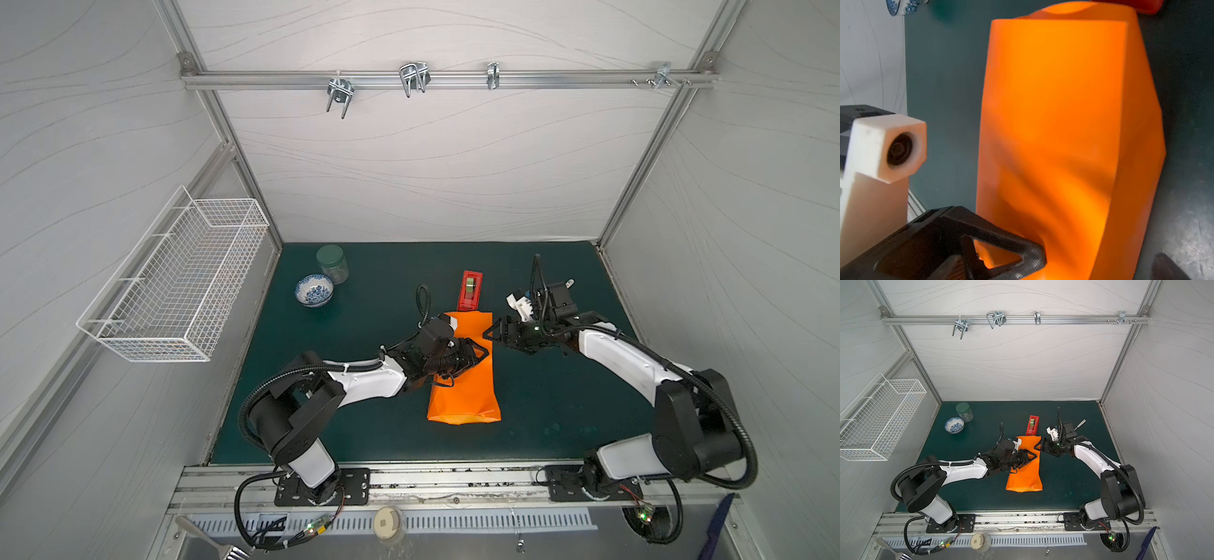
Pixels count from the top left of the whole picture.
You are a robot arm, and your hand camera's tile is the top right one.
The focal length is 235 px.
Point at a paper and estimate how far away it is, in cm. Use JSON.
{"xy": [1055, 113], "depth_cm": 13.8}
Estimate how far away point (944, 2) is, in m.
0.426
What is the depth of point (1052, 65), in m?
0.137
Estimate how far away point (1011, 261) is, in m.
0.165
